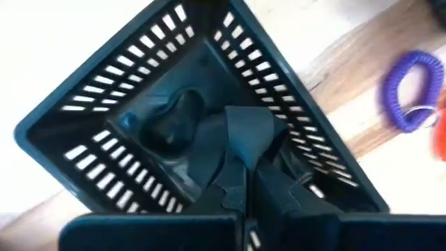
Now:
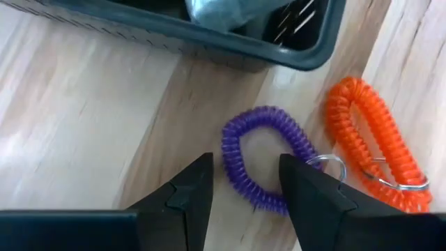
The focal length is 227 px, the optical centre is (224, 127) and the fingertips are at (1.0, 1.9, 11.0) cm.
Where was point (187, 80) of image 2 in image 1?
[403, 13]
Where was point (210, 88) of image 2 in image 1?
[418, 24]
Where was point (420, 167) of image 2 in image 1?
out of view
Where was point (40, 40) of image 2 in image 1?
out of view
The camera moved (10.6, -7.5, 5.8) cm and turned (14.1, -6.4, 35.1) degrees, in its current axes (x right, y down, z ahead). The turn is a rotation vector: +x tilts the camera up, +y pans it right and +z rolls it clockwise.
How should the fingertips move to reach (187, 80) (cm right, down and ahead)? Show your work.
Same point in image 1: (403, 13)
Lens distortion: small
Corrected for the turn = (403, 13) rotated by (-14.1, 6.4, -35.1) degrees = (338, -13)
Parallax in x = 338 - 187 = 151 px
Pixels from centre = 338 - 224 = 114 px
Depth = (focal length * move right - pixels from centre * move ahead) / parallax = (227 * 10.6 - 114 * 5.8) / 151 = (2406.2 - 661.2) / 151 = 1745 / 151 = 11.6 cm
Right of the camera = (x - centre x) * depth / focal length = (187 - 224) * 11.6 / 227 = -1.9 cm
Down from the camera = (y - centre y) * depth / focal length = (80 - 127) * 11.6 / 227 = -2.4 cm
Offset = (right, down, depth) - fingertips = (-1.9, -2.4, 11.6) - (1.0, 1.9, 11.0) = (-2.9, -4.3, 0.6) cm
Between the fingers? no
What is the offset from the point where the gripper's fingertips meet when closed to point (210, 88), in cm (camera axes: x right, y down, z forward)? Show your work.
Same point in image 1: (418, 24)
Lens distortion: small
Corrected for the turn = (418, 24) rotated by (-14.1, 6.4, -35.1) degrees = (357, -15)
Parallax in x = 357 - 210 = 147 px
Pixels from centre = 357 - 224 = 133 px
Depth = (focal length * move right - pixels from centre * move ahead) / parallax = (227 * 10.6 - 133 * 5.8) / 147 = (2406.2 - 771.4) / 147 = 1634.8 / 147 = 11.1 cm
Right of the camera = (x - centre x) * depth / focal length = (210 - 224) * 11.1 / 227 = -0.7 cm
Down from the camera = (y - centre y) * depth / focal length = (88 - 127) * 11.1 / 227 = -1.9 cm
Offset = (right, down, depth) - fingertips = (-0.7, -1.9, 11.1) - (1.0, 1.9, 11.0) = (-1.7, -3.8, 0.1) cm
Between the fingers? no
